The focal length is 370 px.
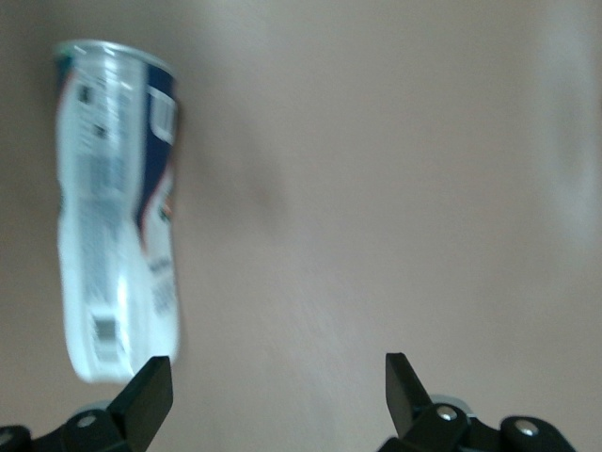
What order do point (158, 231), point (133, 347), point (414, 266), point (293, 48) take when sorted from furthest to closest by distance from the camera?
1. point (414, 266)
2. point (293, 48)
3. point (158, 231)
4. point (133, 347)

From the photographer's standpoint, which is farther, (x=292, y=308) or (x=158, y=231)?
(x=292, y=308)

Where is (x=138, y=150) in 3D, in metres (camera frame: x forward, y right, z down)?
(0.232, -0.105, -0.049)

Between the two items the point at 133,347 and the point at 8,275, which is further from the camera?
the point at 8,275

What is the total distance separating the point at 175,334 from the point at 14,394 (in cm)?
13.8

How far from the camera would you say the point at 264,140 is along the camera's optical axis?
30.3 centimetres

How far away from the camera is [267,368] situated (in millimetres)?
320

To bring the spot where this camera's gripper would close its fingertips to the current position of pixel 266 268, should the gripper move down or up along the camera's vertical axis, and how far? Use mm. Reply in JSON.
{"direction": "up", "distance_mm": 25}

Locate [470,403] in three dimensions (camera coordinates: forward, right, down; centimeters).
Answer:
(35.6, 16.5, 17.4)

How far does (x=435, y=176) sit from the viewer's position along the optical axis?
0.327m

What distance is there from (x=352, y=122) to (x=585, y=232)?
26.0 centimetres

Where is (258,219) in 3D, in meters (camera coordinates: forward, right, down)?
(0.306, -0.038, -0.006)

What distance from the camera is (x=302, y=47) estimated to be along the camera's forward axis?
0.990 ft

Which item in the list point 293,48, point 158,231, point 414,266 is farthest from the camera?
point 414,266

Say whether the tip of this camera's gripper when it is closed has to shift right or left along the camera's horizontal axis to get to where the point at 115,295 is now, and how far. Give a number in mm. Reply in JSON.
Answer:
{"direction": "left", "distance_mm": 108}

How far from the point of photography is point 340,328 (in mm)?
327

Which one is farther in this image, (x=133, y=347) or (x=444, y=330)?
(x=444, y=330)

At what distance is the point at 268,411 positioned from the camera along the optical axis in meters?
0.324

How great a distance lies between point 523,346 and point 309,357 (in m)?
0.216

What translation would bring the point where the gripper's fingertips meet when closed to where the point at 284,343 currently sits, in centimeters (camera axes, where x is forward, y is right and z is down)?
(15.6, -0.6, 4.2)

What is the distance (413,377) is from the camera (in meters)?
0.128

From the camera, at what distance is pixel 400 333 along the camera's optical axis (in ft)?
1.105

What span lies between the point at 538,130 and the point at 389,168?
0.152 m

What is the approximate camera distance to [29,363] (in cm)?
28.8

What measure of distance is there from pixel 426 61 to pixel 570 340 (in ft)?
1.023

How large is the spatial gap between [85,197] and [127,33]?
0.145 metres

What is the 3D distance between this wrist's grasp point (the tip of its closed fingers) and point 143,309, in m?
0.121
